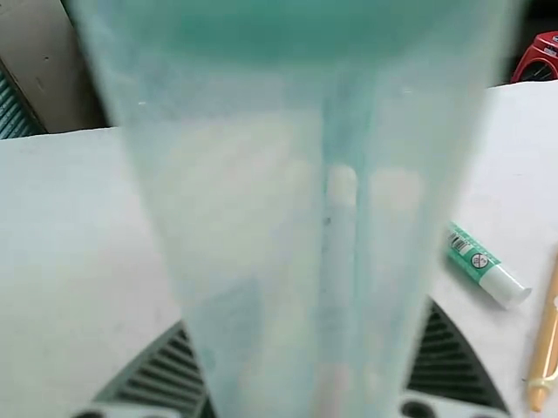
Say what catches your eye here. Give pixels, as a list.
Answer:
- pouch (288, 219)

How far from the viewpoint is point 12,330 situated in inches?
8.58

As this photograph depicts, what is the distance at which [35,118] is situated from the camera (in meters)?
0.767

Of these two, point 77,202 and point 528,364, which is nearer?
point 528,364

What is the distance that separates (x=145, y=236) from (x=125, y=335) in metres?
0.067

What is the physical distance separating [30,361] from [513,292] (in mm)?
258

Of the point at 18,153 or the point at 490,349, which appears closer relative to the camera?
the point at 490,349

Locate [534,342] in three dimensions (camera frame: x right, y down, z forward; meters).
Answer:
(0.138, 0.072, 0.208)

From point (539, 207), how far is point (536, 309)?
0.090m

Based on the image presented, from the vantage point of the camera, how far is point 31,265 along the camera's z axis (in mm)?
248

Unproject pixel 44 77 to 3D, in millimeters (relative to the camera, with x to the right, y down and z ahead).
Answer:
(-441, -249, 779)

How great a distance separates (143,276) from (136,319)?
29 mm

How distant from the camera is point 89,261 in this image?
25.0 cm

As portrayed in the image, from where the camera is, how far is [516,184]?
0.975 ft

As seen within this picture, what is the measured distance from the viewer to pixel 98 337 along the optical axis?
0.214 m

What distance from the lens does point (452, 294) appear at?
0.230 m

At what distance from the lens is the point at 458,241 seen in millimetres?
244
